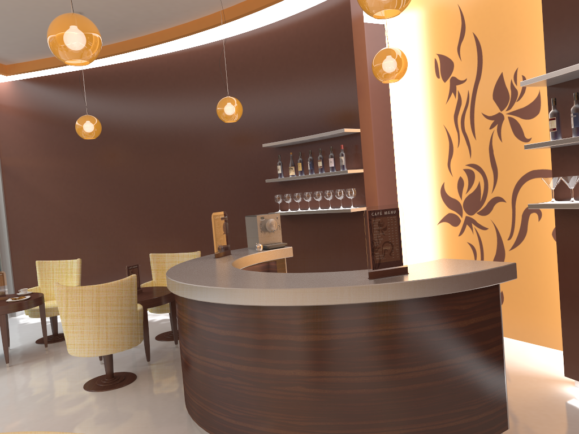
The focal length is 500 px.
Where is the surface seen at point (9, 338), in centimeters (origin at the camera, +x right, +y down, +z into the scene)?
(-346, 150, 619)

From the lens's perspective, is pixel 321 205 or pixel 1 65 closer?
pixel 321 205

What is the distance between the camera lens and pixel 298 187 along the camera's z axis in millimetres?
6308

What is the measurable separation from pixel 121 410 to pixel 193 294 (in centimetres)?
155

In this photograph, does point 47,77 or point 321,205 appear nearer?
point 321,205

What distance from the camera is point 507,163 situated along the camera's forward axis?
15.9ft

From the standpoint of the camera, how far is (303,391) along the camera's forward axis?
2858mm

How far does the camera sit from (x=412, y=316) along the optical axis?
9.12 ft

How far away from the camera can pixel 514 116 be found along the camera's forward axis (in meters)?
4.74

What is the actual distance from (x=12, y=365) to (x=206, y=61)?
14.7ft

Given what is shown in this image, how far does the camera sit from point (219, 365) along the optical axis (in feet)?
10.4

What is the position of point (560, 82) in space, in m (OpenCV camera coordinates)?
(1.89, -0.94, 3.50)

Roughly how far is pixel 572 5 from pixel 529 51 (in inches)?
46.8

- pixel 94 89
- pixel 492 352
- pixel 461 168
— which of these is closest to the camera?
pixel 492 352

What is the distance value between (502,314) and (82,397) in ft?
13.4

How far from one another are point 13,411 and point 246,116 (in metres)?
4.27

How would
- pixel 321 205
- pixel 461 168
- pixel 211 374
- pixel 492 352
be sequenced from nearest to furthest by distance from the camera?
pixel 492 352 < pixel 211 374 < pixel 461 168 < pixel 321 205

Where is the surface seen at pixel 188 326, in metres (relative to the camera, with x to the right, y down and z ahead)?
(-0.70, 0.75, 3.44)

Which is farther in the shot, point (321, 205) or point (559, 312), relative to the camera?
point (321, 205)

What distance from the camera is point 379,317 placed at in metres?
2.77

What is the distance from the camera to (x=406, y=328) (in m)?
2.78

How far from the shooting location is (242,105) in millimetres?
6733

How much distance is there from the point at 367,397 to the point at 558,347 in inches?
106
